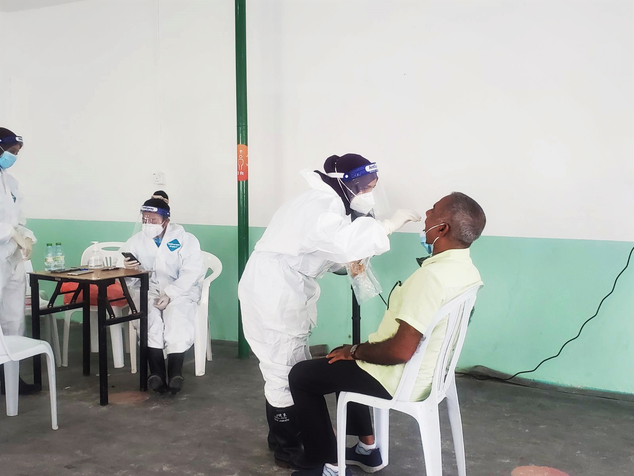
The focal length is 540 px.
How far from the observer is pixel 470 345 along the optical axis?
121 inches

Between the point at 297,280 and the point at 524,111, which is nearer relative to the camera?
the point at 297,280

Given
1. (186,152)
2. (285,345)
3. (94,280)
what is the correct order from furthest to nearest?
(186,152), (94,280), (285,345)

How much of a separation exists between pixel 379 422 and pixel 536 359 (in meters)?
1.30

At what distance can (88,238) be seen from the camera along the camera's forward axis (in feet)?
13.8

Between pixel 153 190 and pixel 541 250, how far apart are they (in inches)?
104

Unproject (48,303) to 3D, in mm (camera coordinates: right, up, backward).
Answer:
(-1556, -377, -3131)

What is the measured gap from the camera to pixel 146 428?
7.79ft

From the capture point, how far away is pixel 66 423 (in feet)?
7.91

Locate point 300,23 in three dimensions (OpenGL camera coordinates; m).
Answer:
(-0.10, 1.34, -3.37)

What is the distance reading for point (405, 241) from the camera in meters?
3.17

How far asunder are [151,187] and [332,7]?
1.78 metres

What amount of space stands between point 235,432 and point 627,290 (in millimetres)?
2025

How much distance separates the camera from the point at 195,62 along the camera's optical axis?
3.71 meters

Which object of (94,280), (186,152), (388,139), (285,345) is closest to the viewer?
(285,345)

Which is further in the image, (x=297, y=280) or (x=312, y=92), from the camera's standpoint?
(x=312, y=92)

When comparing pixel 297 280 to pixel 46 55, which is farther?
pixel 46 55

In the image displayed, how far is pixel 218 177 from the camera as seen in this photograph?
12.2ft

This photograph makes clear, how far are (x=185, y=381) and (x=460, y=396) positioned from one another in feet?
4.86

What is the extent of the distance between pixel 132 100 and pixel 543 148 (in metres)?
2.82

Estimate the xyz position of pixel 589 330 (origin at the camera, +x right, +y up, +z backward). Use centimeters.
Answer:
(140, -48, -279)

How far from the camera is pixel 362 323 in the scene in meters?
3.32

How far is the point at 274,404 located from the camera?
2.02 meters
